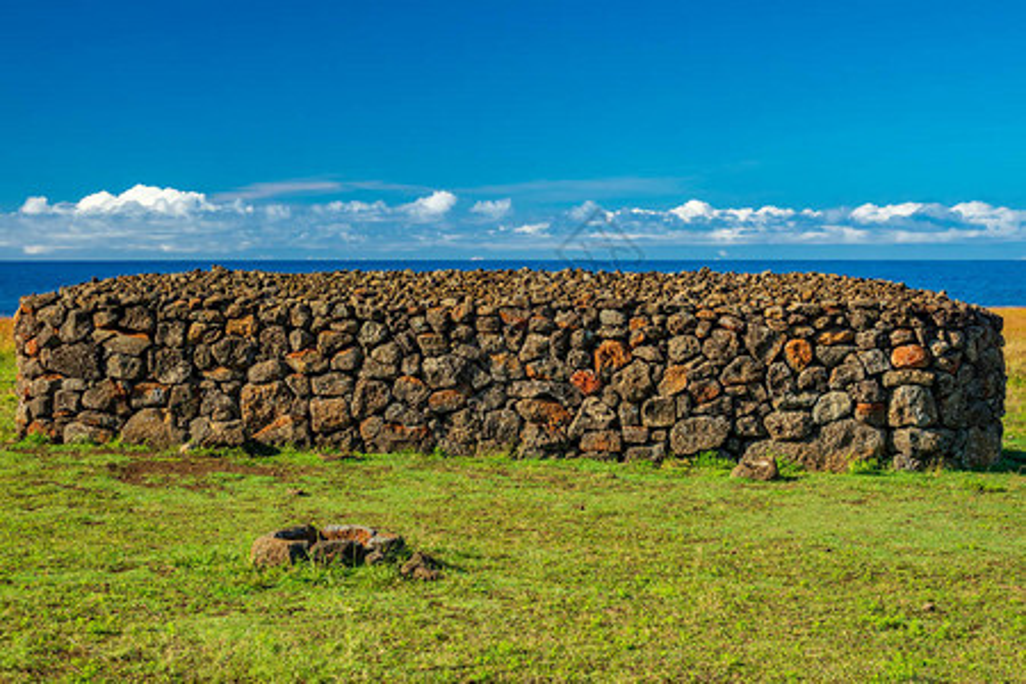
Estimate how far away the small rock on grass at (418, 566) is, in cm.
701.2
